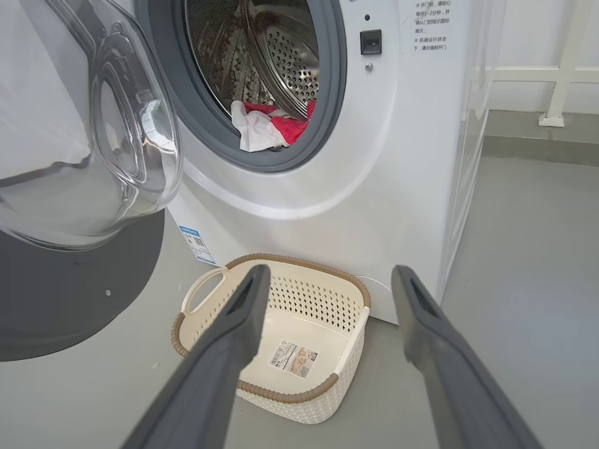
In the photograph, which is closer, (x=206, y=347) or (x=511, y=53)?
(x=206, y=347)

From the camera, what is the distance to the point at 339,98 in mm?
369

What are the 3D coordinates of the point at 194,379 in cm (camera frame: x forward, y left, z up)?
(6.2, 2.1, -3.2)

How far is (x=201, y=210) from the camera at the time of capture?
64.0 centimetres

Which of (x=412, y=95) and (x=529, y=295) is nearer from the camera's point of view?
(x=412, y=95)

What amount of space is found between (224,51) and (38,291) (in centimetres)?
50.1

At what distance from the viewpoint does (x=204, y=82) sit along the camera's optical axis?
56.9 centimetres

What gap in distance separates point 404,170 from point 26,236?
36.4cm

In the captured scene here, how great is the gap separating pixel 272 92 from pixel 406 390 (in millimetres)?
610

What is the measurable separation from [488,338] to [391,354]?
17.2 centimetres

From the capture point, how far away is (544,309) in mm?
521

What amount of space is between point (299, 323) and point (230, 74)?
49.5cm

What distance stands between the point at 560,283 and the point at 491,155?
583mm

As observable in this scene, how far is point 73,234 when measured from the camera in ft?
0.971

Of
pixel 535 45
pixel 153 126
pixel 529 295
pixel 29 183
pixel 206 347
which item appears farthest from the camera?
pixel 535 45

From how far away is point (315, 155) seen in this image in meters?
0.436

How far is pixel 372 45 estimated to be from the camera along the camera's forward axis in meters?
0.317

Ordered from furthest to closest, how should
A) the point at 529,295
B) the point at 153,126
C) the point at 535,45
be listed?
the point at 535,45 > the point at 529,295 > the point at 153,126

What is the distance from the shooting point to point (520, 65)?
99.6cm

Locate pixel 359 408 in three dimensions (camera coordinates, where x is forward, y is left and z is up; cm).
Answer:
(45.3, -9.2, -28.9)

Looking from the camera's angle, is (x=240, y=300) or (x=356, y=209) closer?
(x=240, y=300)

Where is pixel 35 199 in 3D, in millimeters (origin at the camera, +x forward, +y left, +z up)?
(255, 210, 20)

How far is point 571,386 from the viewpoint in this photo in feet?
1.335
